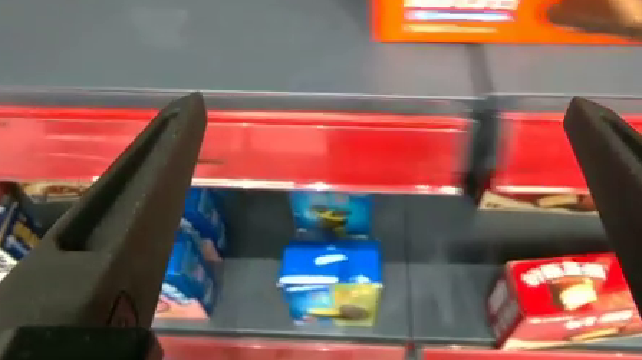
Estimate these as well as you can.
How far should the jaws open to grab the blue pack at (331, 281)?
A: 183 millimeters
B: 103 millimeters
B: 103 millimeters
Work out how far the blue pack at (331, 281) is from the camera's viewpoint.
A: 470 millimeters
B: 252 millimeters
A: 470 millimeters
